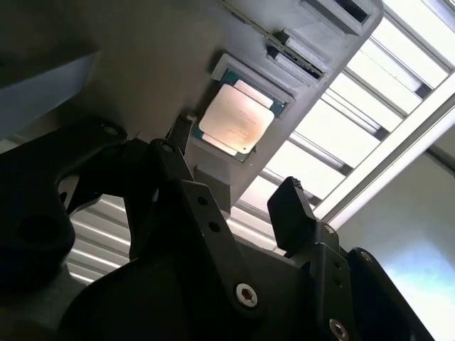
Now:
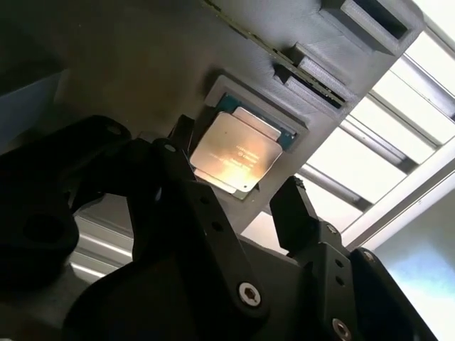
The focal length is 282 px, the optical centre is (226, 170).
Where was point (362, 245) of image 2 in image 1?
[346, 207]
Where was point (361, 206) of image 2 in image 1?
[344, 171]
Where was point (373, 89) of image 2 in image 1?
[347, 66]
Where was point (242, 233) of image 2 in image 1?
[241, 197]
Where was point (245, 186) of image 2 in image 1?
[244, 148]
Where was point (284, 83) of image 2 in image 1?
[274, 58]
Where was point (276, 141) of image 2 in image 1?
[269, 108]
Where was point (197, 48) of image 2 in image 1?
[205, 33]
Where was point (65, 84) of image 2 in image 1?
[97, 63]
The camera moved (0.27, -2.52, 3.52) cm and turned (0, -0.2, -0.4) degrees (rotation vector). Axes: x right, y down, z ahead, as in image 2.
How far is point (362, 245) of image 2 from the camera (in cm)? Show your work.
In image 1: (346, 207)
Lens distortion: small
With the camera's turn undone = (346, 207) rotated by (0, 0.2, 0.4) degrees = (347, 208)
Shift in y = 208 - 245 = -37 px
Pixels from centre = 208 - 170 = 38 px
Depth = (focal length · move down - pixels from centre · move ahead) / shift = (282 · (-2.52) - 38 · 3.52) / (-37) = (-710.64 - 133.76) / (-37) = -844.4 / (-37) = 22.8 cm
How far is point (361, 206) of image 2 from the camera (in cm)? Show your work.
In image 1: (344, 171)
Lens distortion: small
With the camera's turn undone = (344, 171) rotated by (0, 0.2, 0.4) degrees = (345, 172)
Shift in y = 172 - 206 = -34 px
Pixels from centre = 172 - 170 = 2 px
Depth = (focal length · move down - pixels from centre · move ahead) / shift = (282 · (-2.52) - 2 · 3.52) / (-34) = (-710.64 - 7.04) / (-34) = -717.68 / (-34) = 21.1 cm
